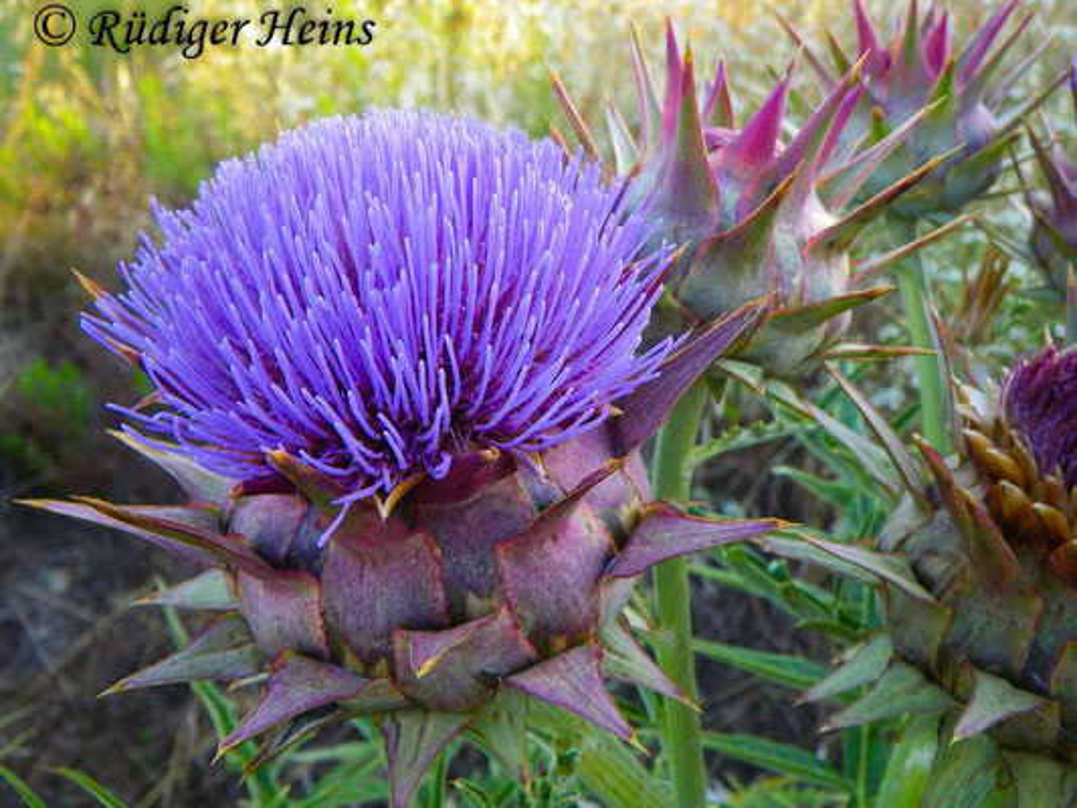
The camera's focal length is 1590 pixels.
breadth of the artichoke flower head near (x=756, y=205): 5 centimetres
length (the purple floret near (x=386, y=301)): 7 centimetres
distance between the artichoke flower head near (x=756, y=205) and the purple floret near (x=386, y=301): 6 centimetres
